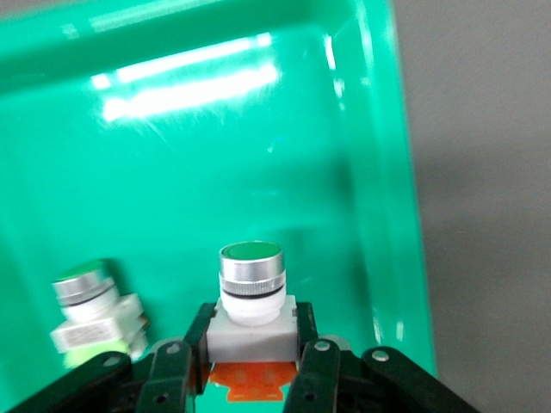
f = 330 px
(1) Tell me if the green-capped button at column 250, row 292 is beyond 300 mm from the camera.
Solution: no
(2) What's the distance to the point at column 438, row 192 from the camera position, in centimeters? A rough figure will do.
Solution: approx. 19 cm
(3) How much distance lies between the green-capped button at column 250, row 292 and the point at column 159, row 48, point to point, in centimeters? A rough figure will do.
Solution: approx. 13 cm
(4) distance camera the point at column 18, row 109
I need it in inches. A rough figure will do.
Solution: approx. 7 in
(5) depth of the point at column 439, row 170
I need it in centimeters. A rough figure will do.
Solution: approx. 19 cm
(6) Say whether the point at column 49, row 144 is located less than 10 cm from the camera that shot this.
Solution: no
